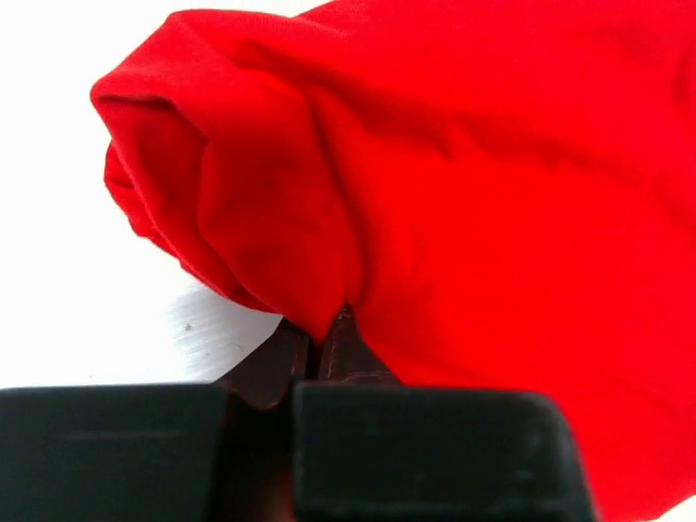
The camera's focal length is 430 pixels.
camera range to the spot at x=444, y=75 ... 13 cm
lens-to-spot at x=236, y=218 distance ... 12 cm
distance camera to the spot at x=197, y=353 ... 15 cm
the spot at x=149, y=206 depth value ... 11 cm
